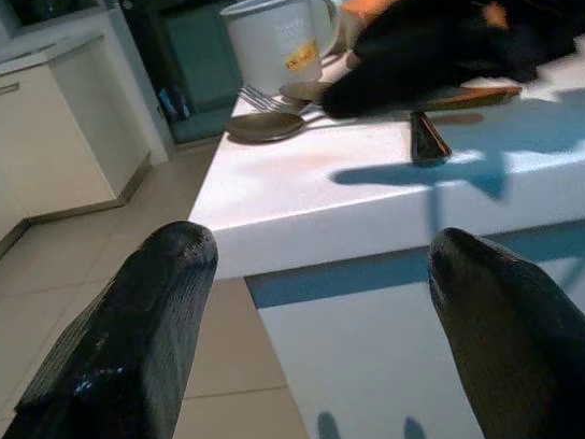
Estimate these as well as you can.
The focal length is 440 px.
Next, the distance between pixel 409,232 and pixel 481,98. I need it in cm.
Around 10.9 cm.

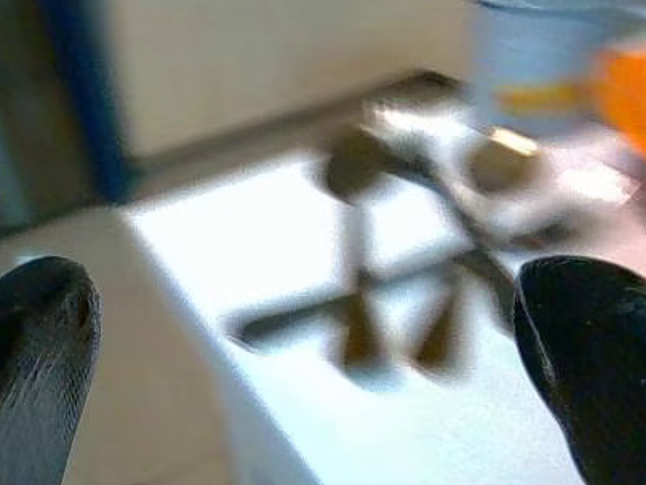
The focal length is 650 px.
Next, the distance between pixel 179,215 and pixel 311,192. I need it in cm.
Around 7.0 cm.

